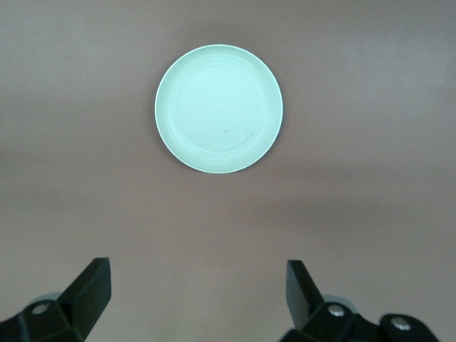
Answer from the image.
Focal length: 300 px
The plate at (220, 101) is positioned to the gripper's right.
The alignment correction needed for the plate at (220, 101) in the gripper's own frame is 1.3 centimeters to the right and 11.6 centimeters up.
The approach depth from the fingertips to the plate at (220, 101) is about 39.6 centimeters.
